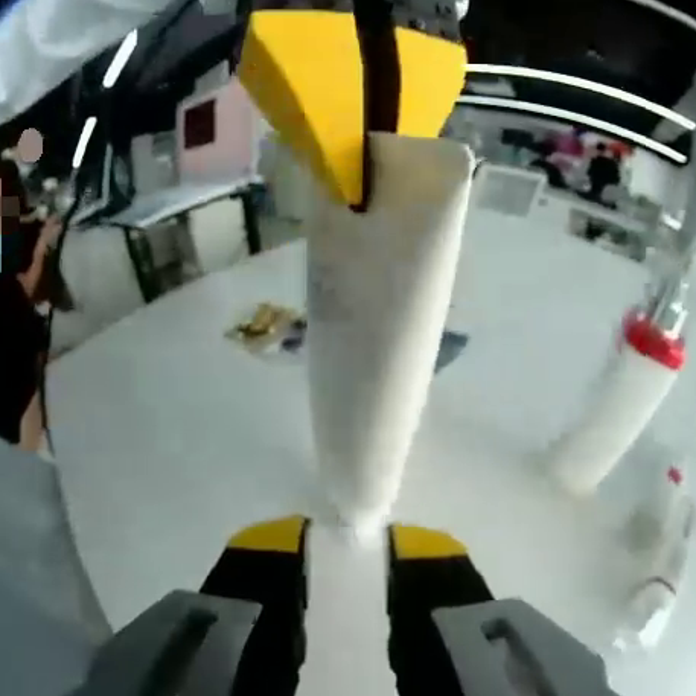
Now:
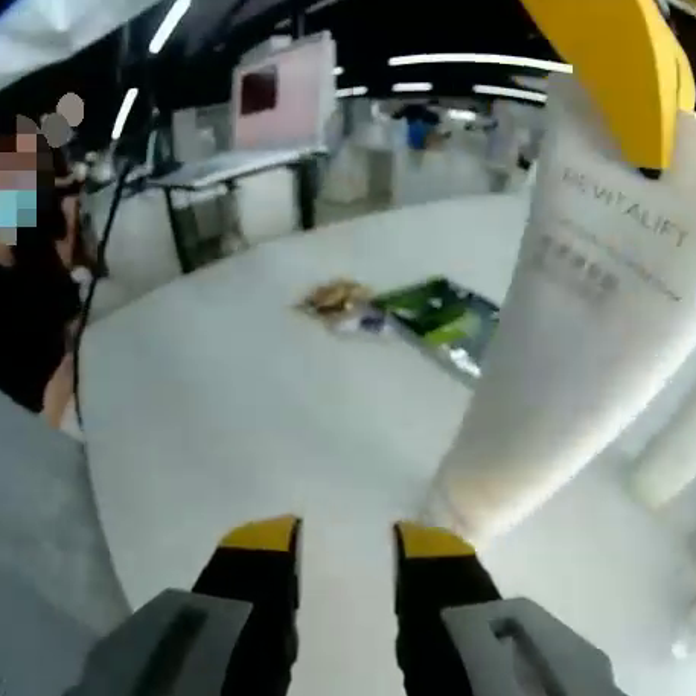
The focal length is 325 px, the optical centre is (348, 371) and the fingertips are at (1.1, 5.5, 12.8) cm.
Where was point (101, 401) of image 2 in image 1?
[69, 429]
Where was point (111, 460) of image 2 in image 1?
[79, 480]
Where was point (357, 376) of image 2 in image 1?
[284, 394]
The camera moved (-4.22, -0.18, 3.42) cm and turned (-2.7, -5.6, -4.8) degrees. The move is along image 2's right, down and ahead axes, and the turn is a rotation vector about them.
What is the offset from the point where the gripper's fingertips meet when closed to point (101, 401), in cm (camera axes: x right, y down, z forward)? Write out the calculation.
Match in image 1: (69, 429)
Lens distortion: too large to triangulate
Estimated depth: about 22.9 cm
Right of the camera: about -22.2 cm
Down from the camera: about 2.7 cm
From the fingertips = (right, down, depth) - fingertips = (-22.2, 2.7, 22.9) - (1.1, 5.5, 12.8) = (-23.3, -2.8, 10.1) cm
Is that point where the fingertips would close? no
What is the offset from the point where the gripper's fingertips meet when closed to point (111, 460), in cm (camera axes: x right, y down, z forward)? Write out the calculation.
Match in image 1: (79, 480)
Lens distortion: too large to triangulate
Estimated depth: about 18.3 cm
Right of the camera: about -17.2 cm
Down from the camera: about 6.5 cm
From the fingertips = (right, down, depth) - fingertips = (-17.2, 6.5, 18.3) - (1.1, 5.5, 12.8) = (-18.3, 1.0, 5.5) cm
Is that point where the fingertips would close? no
